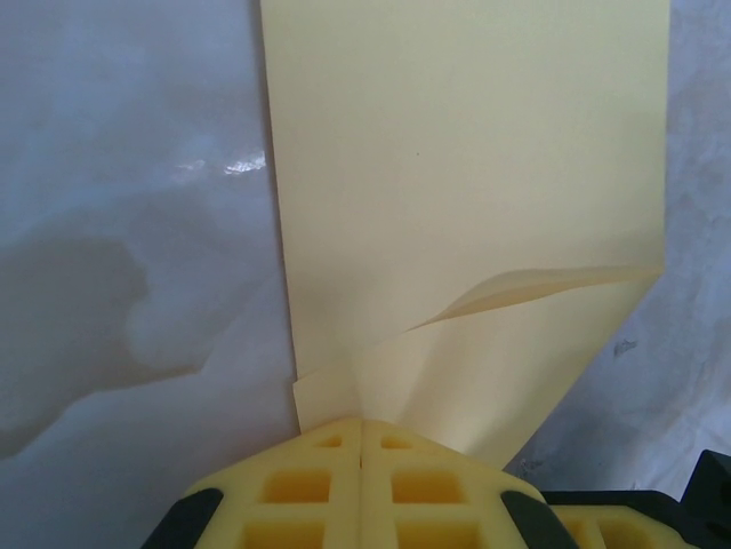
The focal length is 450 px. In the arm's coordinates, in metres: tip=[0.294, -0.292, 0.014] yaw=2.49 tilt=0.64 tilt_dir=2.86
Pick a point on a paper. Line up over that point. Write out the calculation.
Paper: at (471, 145)
Going straight down, the gripper lands at: (358, 439)
Offset right in the image ≈ 0.027 m
Offset up in the image ≈ 0.061 m
Image right, in the arm's axes = (cos(yaw), sin(yaw)) = (cos(2.49), sin(2.49)) = (-0.795, 0.606)
Image up, in the arm's axes = (-sin(yaw), cos(yaw)) = (-0.606, -0.795)
Move = offset right * image right + offset up * image up = 0.027 * (-0.795, 0.606) + 0.061 * (-0.606, -0.795) = (-0.058, -0.032) m
Goal = tip + move = (0.294, -0.292) + (-0.058, -0.032) = (0.236, -0.324) m
Length of the move = sqrt((-0.058)^2 + (-0.032)^2) = 0.066 m
Lined up to begin with (within 0.02 m)? 0.066 >= 0.02, so no
